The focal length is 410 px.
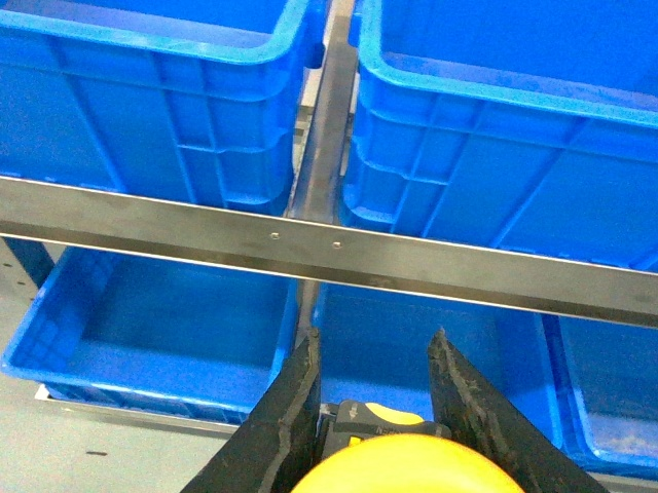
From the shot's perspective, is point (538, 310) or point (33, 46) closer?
point (33, 46)

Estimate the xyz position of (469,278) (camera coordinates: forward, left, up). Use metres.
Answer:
(0.361, -0.114, -0.019)

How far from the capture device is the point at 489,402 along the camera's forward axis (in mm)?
74

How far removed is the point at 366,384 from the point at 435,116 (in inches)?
24.73

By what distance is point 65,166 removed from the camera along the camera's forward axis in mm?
323

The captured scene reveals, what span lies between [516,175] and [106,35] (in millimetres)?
262

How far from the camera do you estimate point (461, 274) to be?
0.359 m

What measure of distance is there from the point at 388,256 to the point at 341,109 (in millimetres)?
199

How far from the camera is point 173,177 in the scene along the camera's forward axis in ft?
1.048

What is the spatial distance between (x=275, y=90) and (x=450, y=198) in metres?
0.148

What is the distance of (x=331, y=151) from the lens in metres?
0.414

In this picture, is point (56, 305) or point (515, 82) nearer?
point (515, 82)

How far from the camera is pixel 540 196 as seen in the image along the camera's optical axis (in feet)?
0.971

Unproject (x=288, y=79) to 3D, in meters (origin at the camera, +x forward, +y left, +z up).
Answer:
(0.270, 0.033, 0.118)

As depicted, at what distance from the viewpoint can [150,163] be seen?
311 mm

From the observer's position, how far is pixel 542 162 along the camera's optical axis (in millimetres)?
268

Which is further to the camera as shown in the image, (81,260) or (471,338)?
(471,338)
